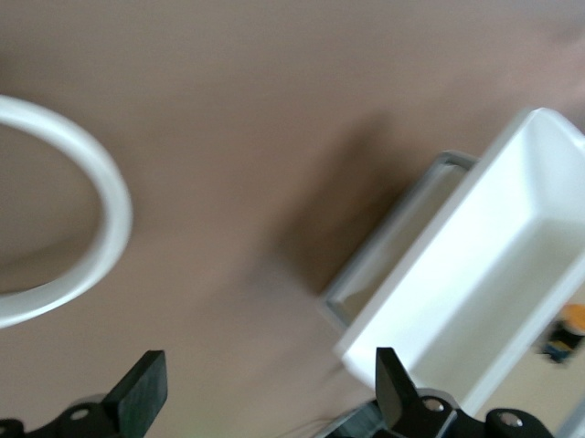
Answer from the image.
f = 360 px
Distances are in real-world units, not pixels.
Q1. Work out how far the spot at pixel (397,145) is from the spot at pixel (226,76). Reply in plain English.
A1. In the real scene, the spot at pixel (397,145) and the spot at pixel (226,76) are separated by 24.1 centimetres, point to point.

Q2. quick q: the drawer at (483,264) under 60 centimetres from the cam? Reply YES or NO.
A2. YES

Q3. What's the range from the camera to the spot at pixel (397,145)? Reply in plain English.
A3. In this image, the depth of the spot at pixel (397,145) is roughly 44.0 centimetres.

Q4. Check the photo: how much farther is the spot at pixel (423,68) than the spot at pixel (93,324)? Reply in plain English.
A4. The spot at pixel (423,68) is farther from the camera than the spot at pixel (93,324) by 7.8 centimetres.

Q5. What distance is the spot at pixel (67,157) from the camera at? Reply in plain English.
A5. From where the picture was taken, the spot at pixel (67,157) is about 24.9 centimetres away.

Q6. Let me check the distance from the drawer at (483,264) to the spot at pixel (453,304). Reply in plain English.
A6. A string stretched from the drawer at (483,264) to the spot at pixel (453,304) would measure 5.6 centimetres.

